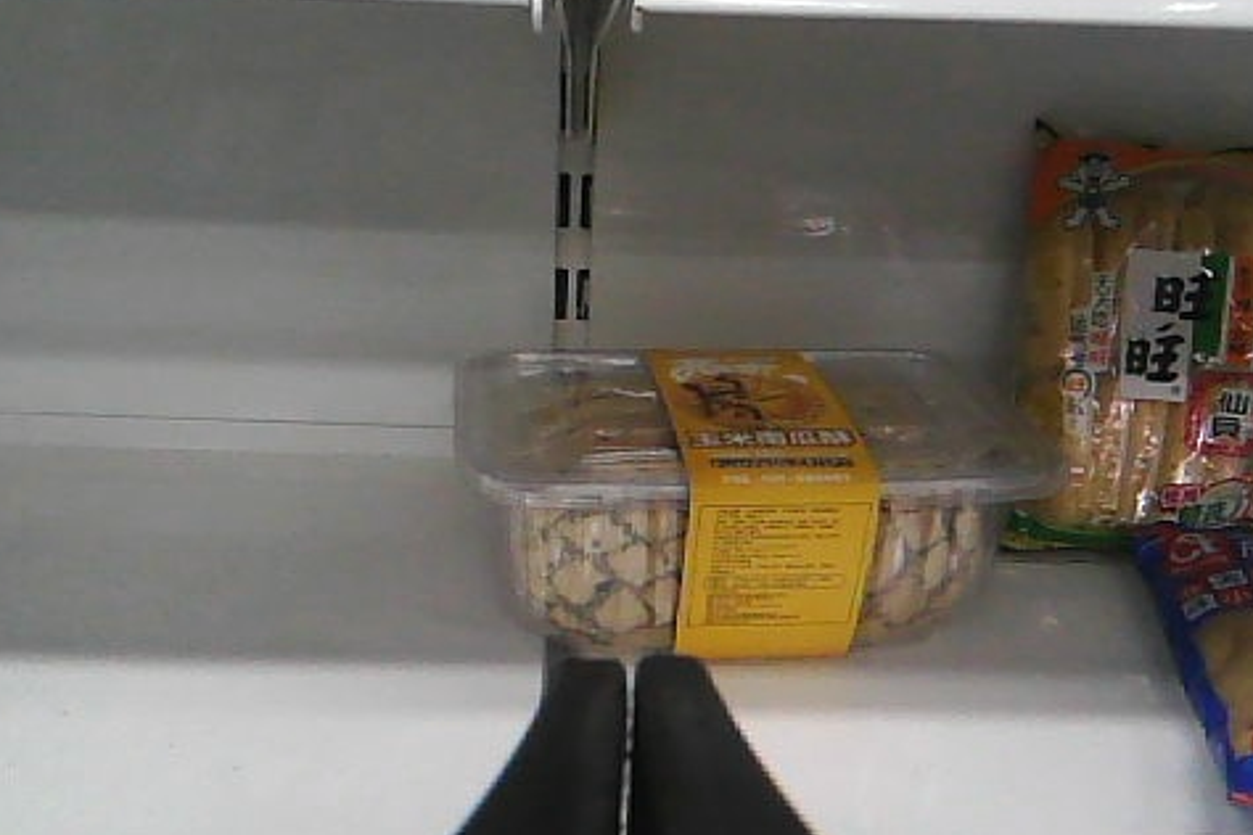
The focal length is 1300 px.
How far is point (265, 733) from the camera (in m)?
0.479
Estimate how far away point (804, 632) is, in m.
0.517
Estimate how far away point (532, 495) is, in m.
0.479
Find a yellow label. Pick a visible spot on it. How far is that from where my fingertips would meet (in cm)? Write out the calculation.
Where the fingertips would meet: at (632, 747), depth ≈ 12.0 cm
Yellow label: at (783, 508), depth ≈ 48.3 cm
Ahead = object depth − fingertip depth = 48.3 − 12.0 = 36.3 cm
Right of the fingertips ≈ 5.7 cm
Down from the fingertips ≈ 0.2 cm
Distance = √(ahead² + right² + down²) = √(36.3² + 5.7² + 0.2²) = 36.7 cm
